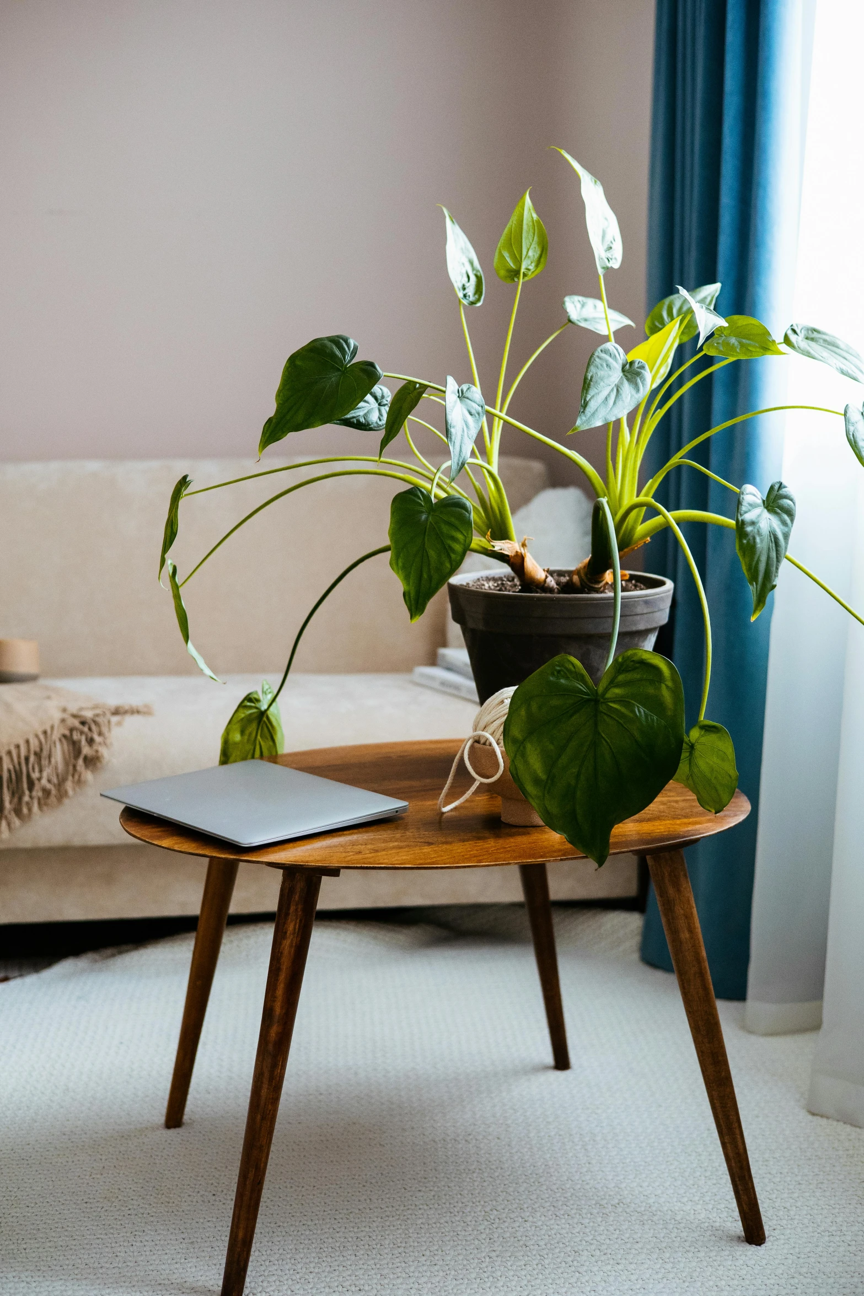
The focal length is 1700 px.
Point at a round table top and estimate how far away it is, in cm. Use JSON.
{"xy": [432, 827], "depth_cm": 157.9}
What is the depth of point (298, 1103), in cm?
192.6
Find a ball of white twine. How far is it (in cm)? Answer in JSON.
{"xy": [487, 737], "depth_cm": 160.1}
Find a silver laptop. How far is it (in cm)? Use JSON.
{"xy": [258, 802], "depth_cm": 158.3}
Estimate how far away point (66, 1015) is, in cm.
214.3
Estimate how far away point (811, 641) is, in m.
2.05
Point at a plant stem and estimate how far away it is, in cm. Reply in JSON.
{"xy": [299, 486], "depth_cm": 155.4}
